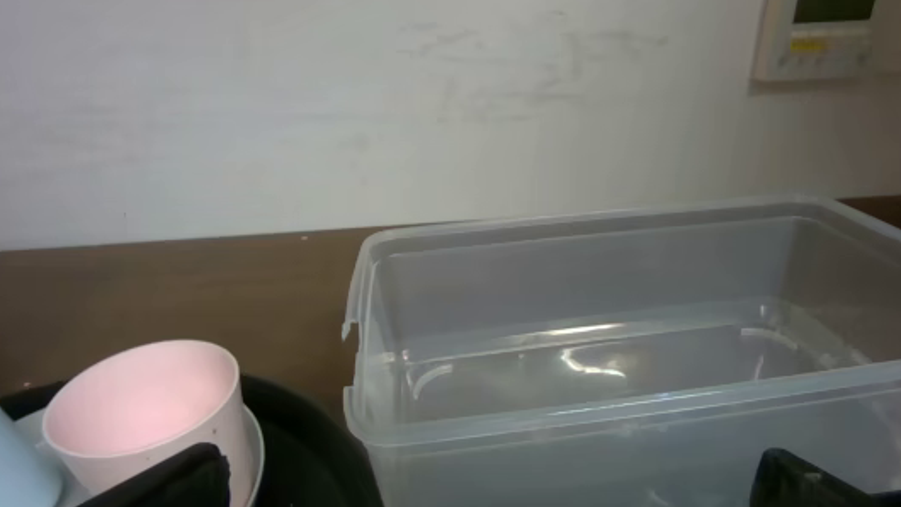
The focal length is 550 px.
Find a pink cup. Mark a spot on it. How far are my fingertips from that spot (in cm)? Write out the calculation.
Where the fingertips would meet: at (485, 474), depth: about 9.5 cm
Pink cup: at (153, 402), depth: about 26.7 cm
Forward = object depth - fingertip depth = 26.7 - 9.5 = 17.2 cm
Right of the fingertips: about -16.2 cm
Down from the fingertips: about 2.9 cm
Distance = sqrt(forward^2 + right^2 + down^2) = sqrt(17.2^2 + (-16.2)^2 + 2.9^2) = 23.8 cm
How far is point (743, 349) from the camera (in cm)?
40.4
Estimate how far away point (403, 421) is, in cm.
33.7
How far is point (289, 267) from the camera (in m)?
0.546
